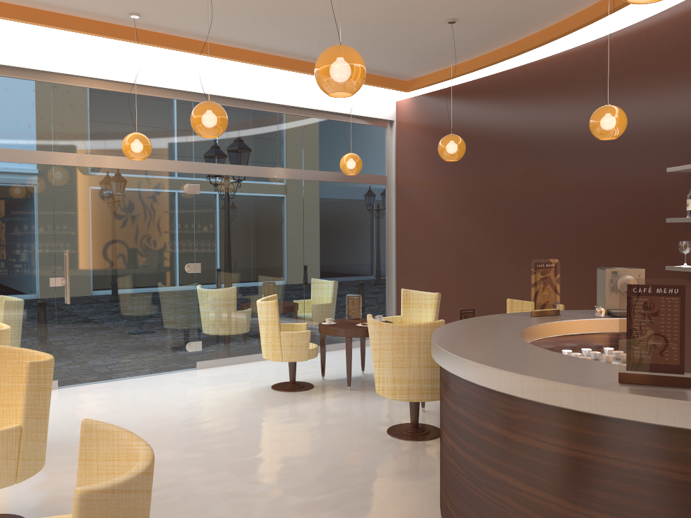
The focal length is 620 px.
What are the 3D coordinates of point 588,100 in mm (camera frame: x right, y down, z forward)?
(2660, -1739, 6775)

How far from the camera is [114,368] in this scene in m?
7.30

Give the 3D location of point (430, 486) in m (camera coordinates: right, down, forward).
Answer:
(0.57, 1.53, 4.18)

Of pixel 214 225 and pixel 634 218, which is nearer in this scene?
pixel 634 218

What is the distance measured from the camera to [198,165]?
25.7 ft

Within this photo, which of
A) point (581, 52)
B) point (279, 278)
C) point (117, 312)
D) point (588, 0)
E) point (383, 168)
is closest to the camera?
point (588, 0)

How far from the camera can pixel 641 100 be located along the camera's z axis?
6.11 metres

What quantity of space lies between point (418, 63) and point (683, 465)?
6.91m

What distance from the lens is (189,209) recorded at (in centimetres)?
780

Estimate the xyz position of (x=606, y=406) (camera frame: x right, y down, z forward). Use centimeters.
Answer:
(98, 55, 233)

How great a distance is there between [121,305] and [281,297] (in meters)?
2.19

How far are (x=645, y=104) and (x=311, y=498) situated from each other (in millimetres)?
4855

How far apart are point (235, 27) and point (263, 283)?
10.9 ft

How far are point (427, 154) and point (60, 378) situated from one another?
225 inches

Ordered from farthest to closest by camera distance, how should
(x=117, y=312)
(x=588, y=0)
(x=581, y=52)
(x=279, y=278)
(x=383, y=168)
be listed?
1. (x=383, y=168)
2. (x=279, y=278)
3. (x=117, y=312)
4. (x=581, y=52)
5. (x=588, y=0)

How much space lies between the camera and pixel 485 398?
288 centimetres

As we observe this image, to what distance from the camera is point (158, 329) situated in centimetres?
760

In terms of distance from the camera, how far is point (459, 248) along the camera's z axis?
28.4 ft

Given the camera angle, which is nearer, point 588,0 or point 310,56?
point 588,0

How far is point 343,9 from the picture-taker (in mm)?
6295

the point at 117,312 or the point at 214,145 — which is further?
the point at 214,145

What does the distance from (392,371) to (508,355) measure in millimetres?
2107

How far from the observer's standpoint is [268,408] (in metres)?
6.12
